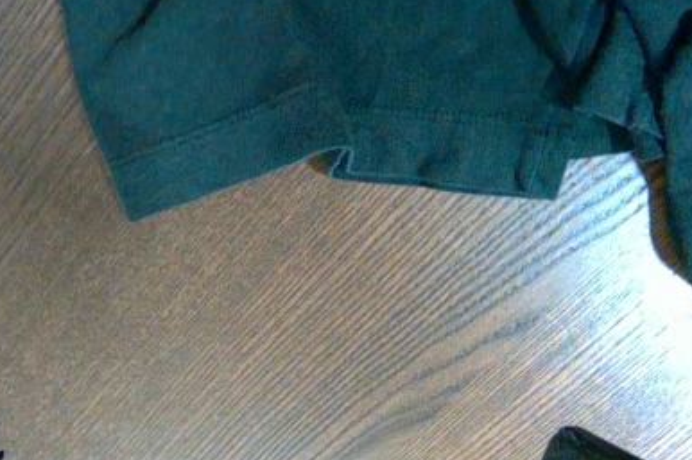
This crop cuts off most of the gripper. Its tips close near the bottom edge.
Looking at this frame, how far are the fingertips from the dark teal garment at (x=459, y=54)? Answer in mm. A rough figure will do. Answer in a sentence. I estimate 155 mm.
